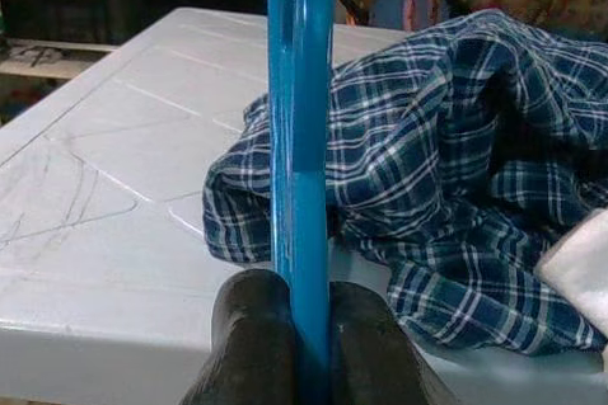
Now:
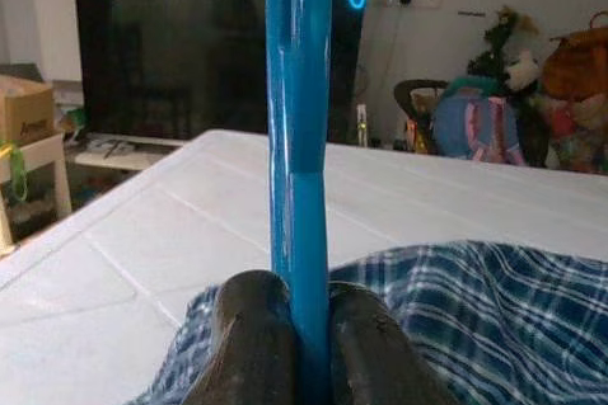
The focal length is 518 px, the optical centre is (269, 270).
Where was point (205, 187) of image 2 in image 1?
[202, 48]
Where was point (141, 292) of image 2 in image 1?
[192, 114]
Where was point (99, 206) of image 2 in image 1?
[112, 60]
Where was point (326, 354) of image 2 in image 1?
on the gripper
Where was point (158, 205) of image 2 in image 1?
[167, 59]
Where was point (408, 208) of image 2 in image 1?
hidden
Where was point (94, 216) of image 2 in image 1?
[112, 67]
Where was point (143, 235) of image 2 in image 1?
[167, 79]
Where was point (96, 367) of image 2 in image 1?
[185, 156]
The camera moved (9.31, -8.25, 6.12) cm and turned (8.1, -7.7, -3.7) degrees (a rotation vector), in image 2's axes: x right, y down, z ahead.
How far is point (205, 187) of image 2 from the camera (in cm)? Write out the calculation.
In image 1: (202, 48)
Lens distortion: small
With the camera's turn undone = (202, 48) rotated by (-8.1, 7.7, 3.7) degrees = (285, 130)
Parallax in x = 285 - 205 = 80 px
Pixels from centre = 285 - 269 = 16 px
Depth = (focal length * move right - pixels from centre * move ahead) / parallax = (518 * 9.31 - 16 * 6.12) / 80 = (4822.58 - 97.92) / 80 = 4724.66 / 80 = 59.1 cm
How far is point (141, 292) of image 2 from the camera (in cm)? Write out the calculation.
In image 1: (192, 114)
Lens distortion: small
With the camera's turn undone = (192, 114) rotated by (-8.1, 7.7, 3.7) degrees = (271, 190)
Parallax in x = 271 - 141 = 130 px
Pixels from centre = 271 - 269 = 2 px
Depth = (focal length * move right - pixels from centre * move ahead) / parallax = (518 * 9.31 - 2 * 6.12) / 130 = (4822.58 - 12.24) / 130 = 4810.34 / 130 = 37.0 cm
